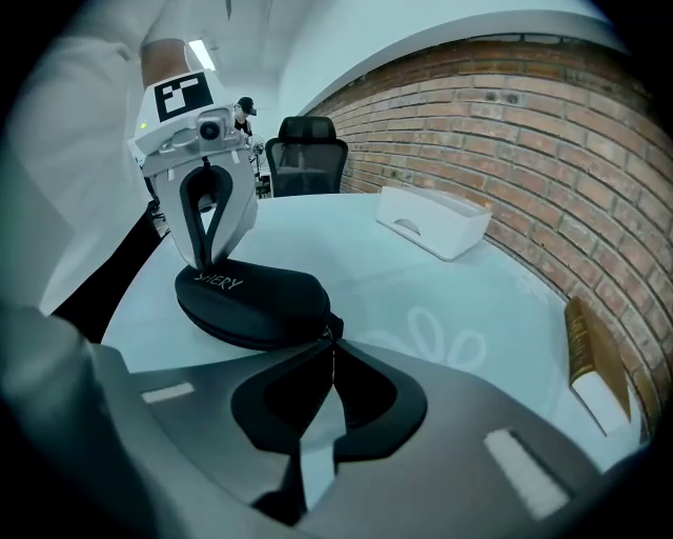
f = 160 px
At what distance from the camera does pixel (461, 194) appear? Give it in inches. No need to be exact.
18 inches.

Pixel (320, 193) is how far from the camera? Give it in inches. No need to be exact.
40 inches.

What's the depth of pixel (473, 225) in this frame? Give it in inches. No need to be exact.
10 inches.

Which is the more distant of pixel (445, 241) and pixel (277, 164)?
Pixel (277, 164).

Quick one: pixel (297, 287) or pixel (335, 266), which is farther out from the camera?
Pixel (335, 266).

